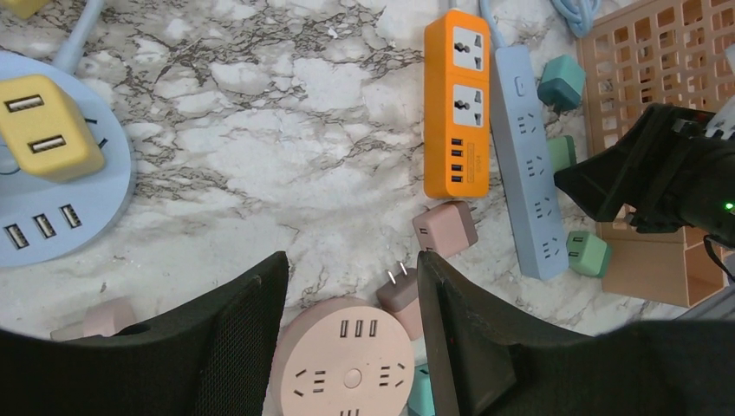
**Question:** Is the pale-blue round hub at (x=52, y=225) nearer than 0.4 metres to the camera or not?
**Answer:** Yes.

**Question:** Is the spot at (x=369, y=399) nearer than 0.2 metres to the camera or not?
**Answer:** No.

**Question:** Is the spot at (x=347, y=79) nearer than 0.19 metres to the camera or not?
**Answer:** No.

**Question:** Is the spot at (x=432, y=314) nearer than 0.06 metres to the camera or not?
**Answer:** No.

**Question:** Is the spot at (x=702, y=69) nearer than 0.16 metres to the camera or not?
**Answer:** No.

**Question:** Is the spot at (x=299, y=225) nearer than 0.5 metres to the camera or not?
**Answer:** Yes.

